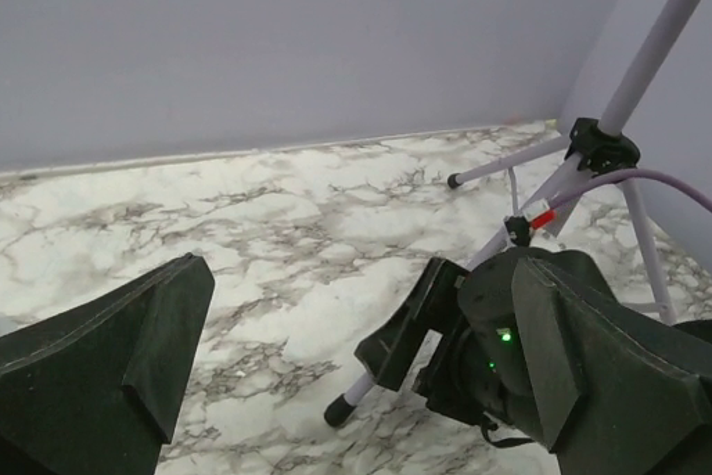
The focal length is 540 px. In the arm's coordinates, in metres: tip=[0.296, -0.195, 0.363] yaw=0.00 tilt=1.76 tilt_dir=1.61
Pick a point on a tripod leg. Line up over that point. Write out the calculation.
Tripod leg: pixel (643, 225)
Where the gripper would land: below the picture
Offset right in the picture ≈ 0.275 m
Offset up in the picture ≈ 0.251 m
Picture right, in the arm's axes = (cos(yaw), sin(yaw)) = (cos(0.00), sin(0.00)) = (1.000, 0.000)
Picture up, in the arm's axes = (-sin(yaw), cos(yaw)) = (0.000, 1.000)
Move = offset right × picture right + offset up × picture up = 0.275 × (1.000, 0.000) + 0.251 × (0.000, 1.000) = (0.275, 0.251) m
Goal = tip + move = (0.296, -0.195) + (0.275, 0.251) = (0.571, 0.056) m
Length of the move = √(0.275² + 0.251²) = 0.372 m
Lined up already (within 0.02 m)? 0.372 ≥ 0.02, so no
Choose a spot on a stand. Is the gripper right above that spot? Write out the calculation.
Stand: pixel (599, 148)
Where the gripper would land: below the picture
Offset right in the picture ≈ 0.203 m
Offset up in the picture ≈ 0.258 m
Picture right, in the arm's axes = (cos(yaw), sin(yaw)) = (cos(0.00), sin(0.00)) = (1.000, 0.000)
Picture up, in the arm's axes = (-sin(yaw), cos(yaw)) = (0.000, 1.000)
Move = offset right × picture right + offset up × picture up = 0.203 × (1.000, 0.000) + 0.258 × (0.000, 1.000) = (0.203, 0.258) m
Goal = tip + move = (0.296, -0.195) + (0.203, 0.258) = (0.499, 0.063) m
Length of the move = √(0.203² + 0.258²) = 0.328 m
Lined up (within 0.02 m)? 0.328 ≥ 0.02, so no
